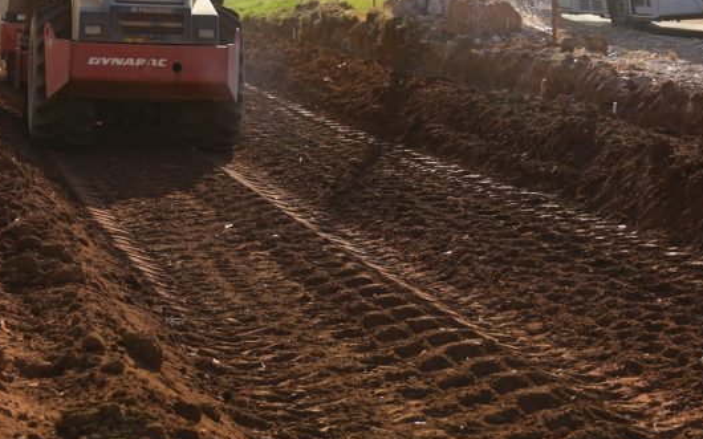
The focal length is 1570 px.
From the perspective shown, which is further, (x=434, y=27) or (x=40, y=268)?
(x=434, y=27)

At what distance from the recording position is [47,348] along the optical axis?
7.87m

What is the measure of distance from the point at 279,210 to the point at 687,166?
10.2 feet

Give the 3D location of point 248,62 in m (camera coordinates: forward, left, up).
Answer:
(24.62, 1.59, 2.44)

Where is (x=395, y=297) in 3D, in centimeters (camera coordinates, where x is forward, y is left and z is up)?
(897, -25, -44)

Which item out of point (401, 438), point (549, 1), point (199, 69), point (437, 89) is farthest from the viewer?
point (549, 1)

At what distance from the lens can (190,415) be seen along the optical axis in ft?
21.6

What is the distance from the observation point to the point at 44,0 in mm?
16501

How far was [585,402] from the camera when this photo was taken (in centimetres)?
684

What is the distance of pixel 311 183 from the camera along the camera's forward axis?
13294 mm

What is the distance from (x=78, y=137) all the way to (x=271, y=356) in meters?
7.87

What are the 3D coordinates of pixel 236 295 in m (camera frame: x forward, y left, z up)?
(9.40, 0.67, -0.44)

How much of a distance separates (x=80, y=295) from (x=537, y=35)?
14355 millimetres

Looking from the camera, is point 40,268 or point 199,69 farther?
point 199,69

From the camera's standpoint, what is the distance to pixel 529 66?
61.0ft

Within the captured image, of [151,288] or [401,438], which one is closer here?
[401,438]

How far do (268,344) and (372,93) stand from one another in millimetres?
10777

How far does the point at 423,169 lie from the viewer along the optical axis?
13.7 meters

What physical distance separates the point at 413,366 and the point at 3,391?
6.18 feet

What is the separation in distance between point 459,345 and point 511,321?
23.4 inches

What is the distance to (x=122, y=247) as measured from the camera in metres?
10.9

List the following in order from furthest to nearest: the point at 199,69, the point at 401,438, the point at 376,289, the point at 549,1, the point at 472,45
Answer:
the point at 549,1
the point at 472,45
the point at 199,69
the point at 376,289
the point at 401,438

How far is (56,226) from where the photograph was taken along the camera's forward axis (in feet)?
36.3
